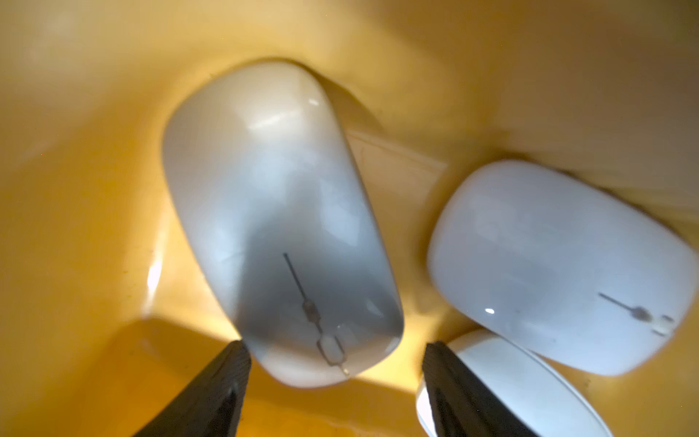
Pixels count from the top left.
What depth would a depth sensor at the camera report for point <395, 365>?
~0.113 m
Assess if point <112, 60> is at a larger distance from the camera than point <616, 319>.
no
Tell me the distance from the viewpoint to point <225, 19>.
~0.065 m
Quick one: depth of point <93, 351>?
~0.089 m
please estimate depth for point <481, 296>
~0.087 m
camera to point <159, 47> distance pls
~0.066 m
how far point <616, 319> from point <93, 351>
~0.187 m
